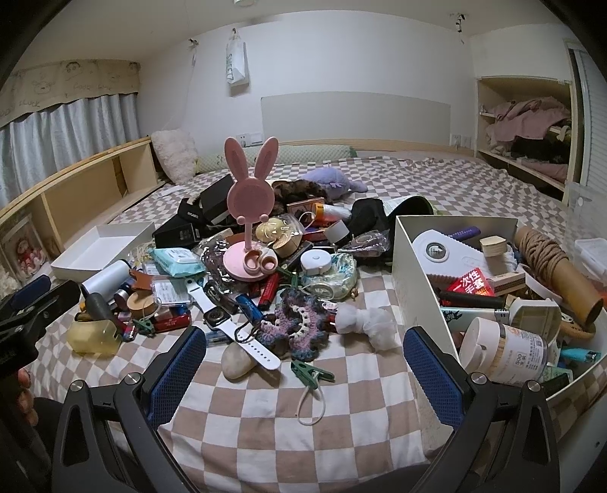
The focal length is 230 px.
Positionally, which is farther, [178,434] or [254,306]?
[254,306]

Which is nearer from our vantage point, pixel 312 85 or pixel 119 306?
pixel 119 306

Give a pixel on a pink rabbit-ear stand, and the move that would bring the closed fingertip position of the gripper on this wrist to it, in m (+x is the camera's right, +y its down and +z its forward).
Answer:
(249, 212), offset (-0.087, -0.111, 0.216)

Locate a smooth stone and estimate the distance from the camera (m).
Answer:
[236,361], 0.253 m

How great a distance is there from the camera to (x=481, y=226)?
314 millimetres

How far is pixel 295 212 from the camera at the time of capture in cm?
52.7

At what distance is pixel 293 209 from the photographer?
20.65 inches

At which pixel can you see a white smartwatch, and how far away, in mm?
(224, 318), 330 mm

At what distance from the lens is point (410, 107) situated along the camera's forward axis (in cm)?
106.7

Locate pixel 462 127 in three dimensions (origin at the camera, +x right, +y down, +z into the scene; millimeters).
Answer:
(1015, -868, 1082)

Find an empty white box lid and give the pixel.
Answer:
(95,250)

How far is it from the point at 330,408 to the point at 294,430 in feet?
0.14

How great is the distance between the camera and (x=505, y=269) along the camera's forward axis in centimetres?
22.0

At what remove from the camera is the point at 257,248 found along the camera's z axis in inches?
16.77

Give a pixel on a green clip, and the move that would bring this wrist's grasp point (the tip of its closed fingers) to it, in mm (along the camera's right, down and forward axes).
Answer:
(311, 374), offset (6, 93, 116)

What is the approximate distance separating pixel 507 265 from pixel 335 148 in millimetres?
1120

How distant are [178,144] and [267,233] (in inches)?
40.76

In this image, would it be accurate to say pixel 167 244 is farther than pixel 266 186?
Yes

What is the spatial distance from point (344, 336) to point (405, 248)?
14.0 centimetres

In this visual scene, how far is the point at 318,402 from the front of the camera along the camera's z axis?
0.22 metres

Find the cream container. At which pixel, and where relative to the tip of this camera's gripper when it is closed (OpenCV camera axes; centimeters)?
(411,266), offset (12.5, -3.0, 13.1)

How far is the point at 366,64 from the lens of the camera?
3.084 feet

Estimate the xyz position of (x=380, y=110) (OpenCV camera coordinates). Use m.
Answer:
(0.434, -0.868, 1.104)
